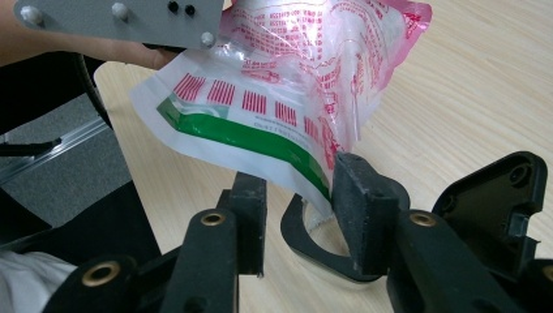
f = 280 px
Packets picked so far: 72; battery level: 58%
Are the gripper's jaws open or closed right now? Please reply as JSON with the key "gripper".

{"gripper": "open"}

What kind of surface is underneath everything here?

A light wood-grain tabletop

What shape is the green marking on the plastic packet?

A long, narrow band

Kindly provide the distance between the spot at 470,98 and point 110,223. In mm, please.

501 millimeters

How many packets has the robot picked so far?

The robot has picked 72 packets so far.

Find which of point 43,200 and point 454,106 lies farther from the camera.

point 43,200

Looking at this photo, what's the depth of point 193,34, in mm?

122 millimeters

